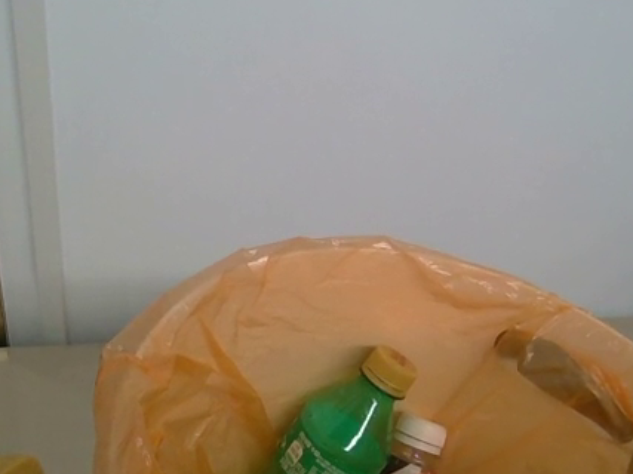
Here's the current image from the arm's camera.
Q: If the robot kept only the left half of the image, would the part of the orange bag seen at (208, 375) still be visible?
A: yes
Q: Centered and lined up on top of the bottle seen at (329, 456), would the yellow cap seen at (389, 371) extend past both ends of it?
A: no
